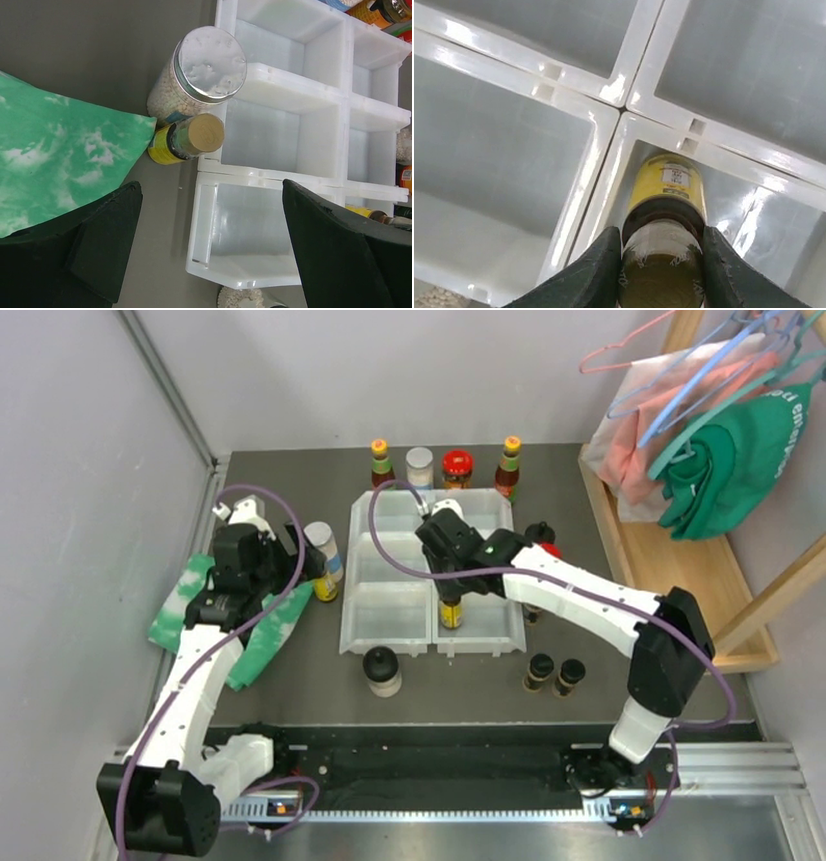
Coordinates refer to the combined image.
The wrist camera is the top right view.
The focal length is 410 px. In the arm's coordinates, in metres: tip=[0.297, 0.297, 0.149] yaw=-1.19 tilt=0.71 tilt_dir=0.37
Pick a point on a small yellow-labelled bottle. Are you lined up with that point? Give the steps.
Small yellow-labelled bottle: at (663, 188)
Spot straight below the gripper: (663, 236)
Offset right in the image ≈ 0.000 m
Offset up in the image ≈ 0.013 m
Image right, in the arm's axes = (cos(yaw), sin(yaw)) = (cos(-1.19), sin(-1.19)) = (0.372, -0.928)
Image up, in the arm's axes = (-sin(yaw), cos(yaw)) = (0.928, 0.372)
Move = offset right × image right + offset up × image up = 0.000 × (0.372, -0.928) + 0.013 × (0.928, 0.372) = (0.012, 0.005) m
Goal = tip + move = (0.297, 0.297) + (0.012, 0.005) = (0.309, 0.302) m
Length of the move = √(0.012² + 0.005²) = 0.013 m
Lined up (within 0.02 m)? 0.013 < 0.02, so yes
